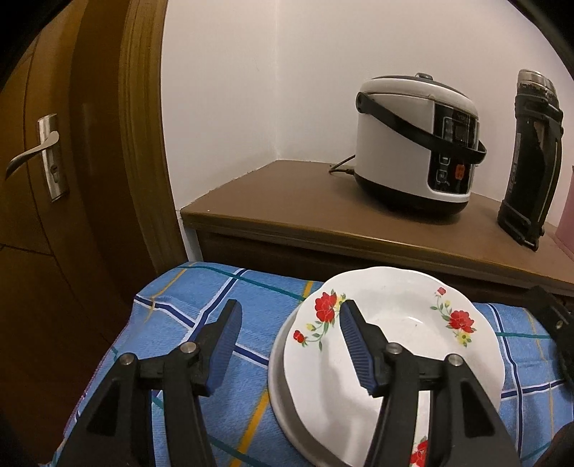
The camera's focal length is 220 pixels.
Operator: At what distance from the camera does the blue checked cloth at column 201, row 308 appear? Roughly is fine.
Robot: 19 cm from the camera.
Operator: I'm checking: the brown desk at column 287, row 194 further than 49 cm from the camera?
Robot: No.
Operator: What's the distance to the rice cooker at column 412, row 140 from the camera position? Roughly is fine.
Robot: 21 cm or so.
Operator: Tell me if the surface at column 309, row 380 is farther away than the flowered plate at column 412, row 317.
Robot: No.
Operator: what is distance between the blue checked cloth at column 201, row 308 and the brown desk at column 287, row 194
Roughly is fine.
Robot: Around 22 cm.
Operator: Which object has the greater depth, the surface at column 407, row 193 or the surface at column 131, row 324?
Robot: The surface at column 407, row 193, I'd say.
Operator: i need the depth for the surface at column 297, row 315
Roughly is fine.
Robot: Estimated at 15 cm.
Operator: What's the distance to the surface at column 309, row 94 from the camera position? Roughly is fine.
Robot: 49 cm.
